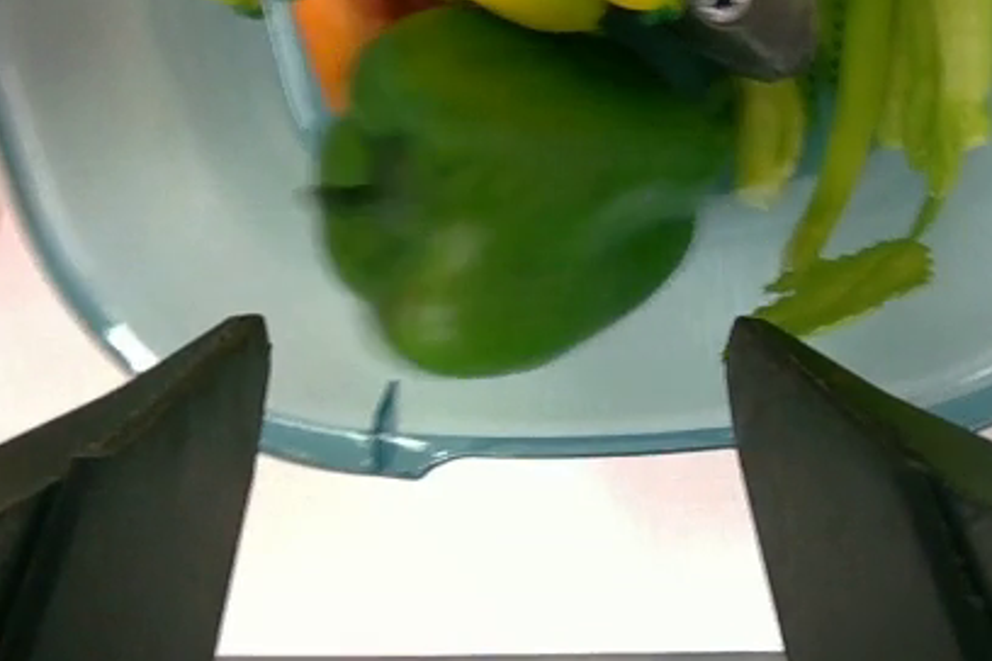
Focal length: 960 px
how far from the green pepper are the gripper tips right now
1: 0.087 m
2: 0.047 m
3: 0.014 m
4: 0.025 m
2
